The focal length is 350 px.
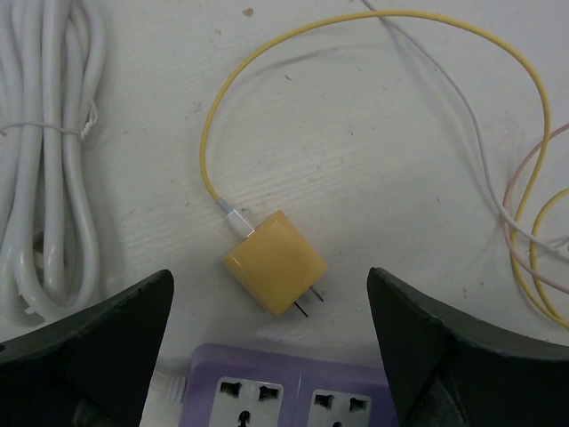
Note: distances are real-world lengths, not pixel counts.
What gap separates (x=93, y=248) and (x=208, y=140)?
0.086 m

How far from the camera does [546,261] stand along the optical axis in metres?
0.251

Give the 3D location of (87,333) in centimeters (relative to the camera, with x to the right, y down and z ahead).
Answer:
(-4.9, 2.8, 8.3)

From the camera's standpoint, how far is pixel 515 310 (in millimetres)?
243

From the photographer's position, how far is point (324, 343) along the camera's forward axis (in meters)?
0.212

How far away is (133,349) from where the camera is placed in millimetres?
108

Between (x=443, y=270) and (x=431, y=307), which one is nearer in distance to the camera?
(x=431, y=307)

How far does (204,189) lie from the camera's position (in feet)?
0.661

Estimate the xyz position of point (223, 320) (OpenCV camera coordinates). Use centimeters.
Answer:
(-3.9, 6.0, 20.0)

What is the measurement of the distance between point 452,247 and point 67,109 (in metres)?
0.241

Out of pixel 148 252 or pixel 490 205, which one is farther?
pixel 490 205

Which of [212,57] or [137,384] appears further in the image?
[212,57]

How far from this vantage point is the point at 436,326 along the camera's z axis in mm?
85

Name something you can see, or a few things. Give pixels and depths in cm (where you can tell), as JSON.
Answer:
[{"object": "purple socket strip", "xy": [267, 393], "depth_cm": 17.1}, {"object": "yellow plug", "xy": [274, 273], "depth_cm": 18.0}, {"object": "bundled white cable", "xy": [44, 160]}, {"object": "thin yellow cable", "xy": [391, 13]}]

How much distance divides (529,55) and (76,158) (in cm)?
31.4

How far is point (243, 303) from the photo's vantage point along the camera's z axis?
0.665 feet

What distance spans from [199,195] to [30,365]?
0.469 feet

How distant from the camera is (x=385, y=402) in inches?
7.13
